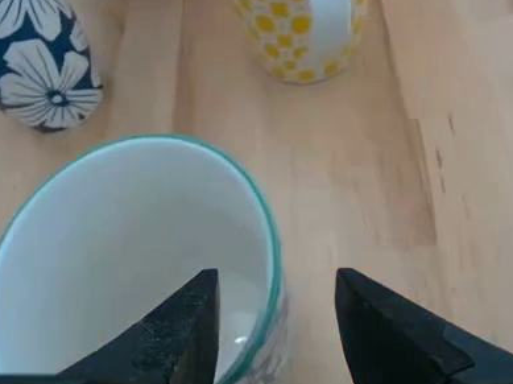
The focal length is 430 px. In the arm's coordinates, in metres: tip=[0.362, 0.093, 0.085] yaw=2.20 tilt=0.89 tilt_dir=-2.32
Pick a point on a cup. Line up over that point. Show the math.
Cup: at (149, 214)
Where the gripper would land: (280, 283)
Error right in the picture: about -0.045 m
Error up in the picture: about 0.032 m
Picture right, in the arm's axes = (cos(yaw), sin(yaw)) = (cos(2.20), sin(2.20)) = (-0.589, 0.808)
Picture up, in the arm's axes = (-sin(yaw), cos(yaw)) = (-0.808, -0.589)
Move = error right * picture right + error up * picture up = -0.045 * (-0.589, 0.808) + 0.032 * (-0.808, -0.589) = (0.001, -0.055) m
New position = tip + move = (0.362, 0.093) + (0.001, -0.055) = (0.363, 0.038) m
Length of the move = sqrt(0.001^2 + (-0.055)^2) = 0.055 m
Lined up to begin with (within 0.02 m)? 0.055 >= 0.02, so no
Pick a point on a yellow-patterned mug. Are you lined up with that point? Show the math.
Yellow-patterned mug: at (319, 19)
Where the gripper would land: (280, 283)
Error right in the picture: about 0.020 m
Error up in the picture: about 0.123 m
Picture right, in the arm's axes = (cos(yaw), sin(yaw)) = (cos(2.20), sin(2.20)) = (-0.589, 0.808)
Picture up, in the arm's axes = (-sin(yaw), cos(yaw)) = (-0.808, -0.589)
Move = error right * picture right + error up * picture up = 0.020 * (-0.589, 0.808) + 0.123 * (-0.808, -0.589) = (-0.111, -0.056) m
New position = tip + move = (0.362, 0.093) + (-0.111, -0.056) = (0.251, 0.037) m
Length of the move = sqrt((-0.111)^2 + (-0.056)^2) = 0.124 m
Lined up (within 0.02 m)? 0.124 >= 0.02, so no
